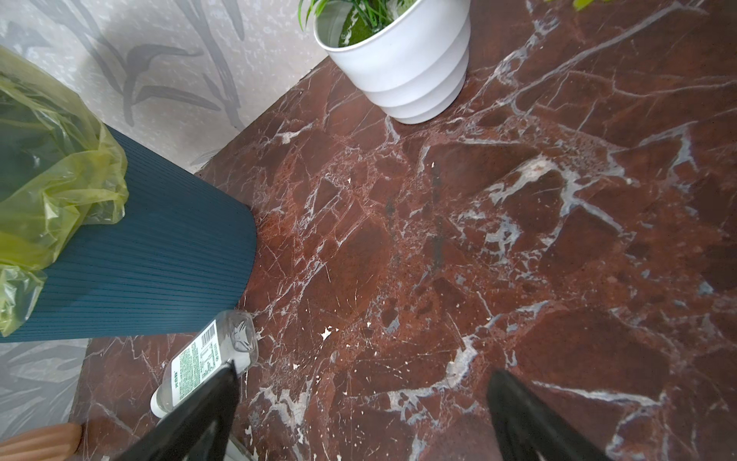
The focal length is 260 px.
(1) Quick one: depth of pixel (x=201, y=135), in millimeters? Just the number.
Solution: 532
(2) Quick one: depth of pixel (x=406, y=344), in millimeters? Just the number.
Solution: 224
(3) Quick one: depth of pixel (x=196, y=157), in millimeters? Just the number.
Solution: 571
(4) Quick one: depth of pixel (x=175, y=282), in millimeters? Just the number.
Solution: 286
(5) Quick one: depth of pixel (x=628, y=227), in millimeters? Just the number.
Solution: 170
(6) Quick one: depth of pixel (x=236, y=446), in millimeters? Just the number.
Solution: 286
